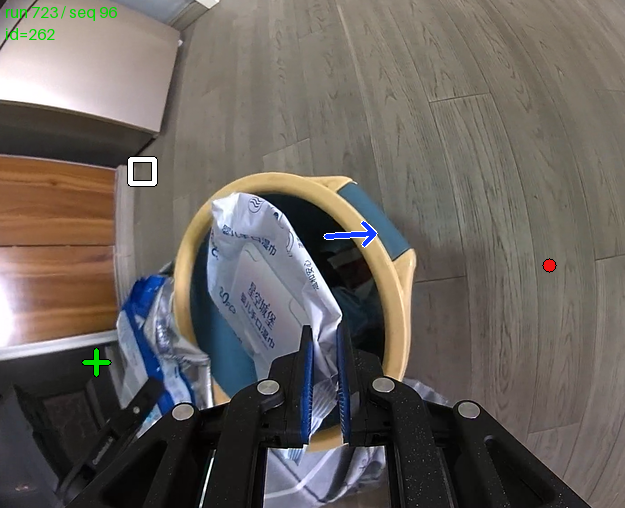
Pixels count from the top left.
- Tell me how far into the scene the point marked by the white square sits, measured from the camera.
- 839 mm.
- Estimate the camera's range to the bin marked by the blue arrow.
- 184 mm.
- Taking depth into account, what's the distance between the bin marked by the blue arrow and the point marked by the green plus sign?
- 1530 mm.
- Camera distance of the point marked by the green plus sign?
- 1019 mm.
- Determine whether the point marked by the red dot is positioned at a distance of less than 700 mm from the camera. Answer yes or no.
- Yes.
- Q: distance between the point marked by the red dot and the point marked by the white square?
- 1155 mm.
